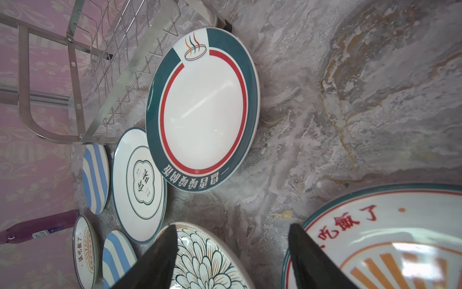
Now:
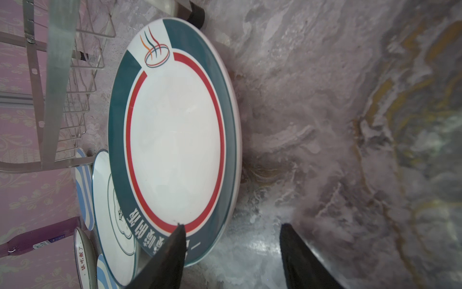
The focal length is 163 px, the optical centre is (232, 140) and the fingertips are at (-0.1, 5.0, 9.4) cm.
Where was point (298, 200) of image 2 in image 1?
[291, 131]
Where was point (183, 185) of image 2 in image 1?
[210, 141]
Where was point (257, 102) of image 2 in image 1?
[266, 78]
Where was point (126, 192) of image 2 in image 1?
[159, 154]
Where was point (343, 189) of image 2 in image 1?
[315, 118]
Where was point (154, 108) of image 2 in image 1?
[188, 89]
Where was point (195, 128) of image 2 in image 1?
[223, 99]
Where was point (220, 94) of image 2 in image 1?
[246, 72]
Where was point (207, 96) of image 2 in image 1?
[234, 77]
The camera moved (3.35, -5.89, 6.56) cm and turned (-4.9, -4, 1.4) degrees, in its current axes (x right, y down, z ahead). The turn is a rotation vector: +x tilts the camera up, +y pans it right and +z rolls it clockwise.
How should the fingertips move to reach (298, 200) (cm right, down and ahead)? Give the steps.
In image 1: (291, 131)
Lens distortion: small
Without the rotation = (291, 131) rotated by (4.9, 4, -1.4) degrees = (304, 115)
Disparity in y = 115 − 200 = -85 px
Pixels from centre = 115 − 140 = -25 px
Depth = (focal length × move down − pixels from centre × move ahead) / disparity = (163 × (-5.89) − (-25) × 6.56) / (-85) = (-960.07 − (-164)) / (-85) = -796.07 / (-85) = 9.4 cm
Right of the camera ≈ 3.8 cm
Down from the camera ≈ 3.2 cm
From the fingertips = (right, down, depth) − fingertips = (3.8, 3.2, 9.4) − (-0.1, 5.0, 9.4) = (3.9, -1.8, 0.0) cm
Between the fingers? maybe
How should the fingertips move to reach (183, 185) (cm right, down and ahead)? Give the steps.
In image 1: (210, 141)
Lens distortion: small
Without the rotation = (210, 141) rotated by (4.9, 4, -1.4) degrees = (221, 127)
Disparity in y = 127 − 185 = -58 px
Pixels from centre = 127 − 140 = -13 px
Depth = (focal length × move down − pixels from centre × move ahead) / disparity = (163 × (-5.89) − (-13) × 6.56) / (-58) = (-960.07 − (-85.28)) / (-58) = -874.79 / (-58) = 15.1 cm
Right of the camera ≈ -4.5 cm
Down from the camera ≈ 3.9 cm
From the fingertips = (right, down, depth) − fingertips = (-4.5, 3.9, 15.1) − (-0.1, 5.0, 9.4) = (-4.4, -1.1, 5.7) cm
Between the fingers? no
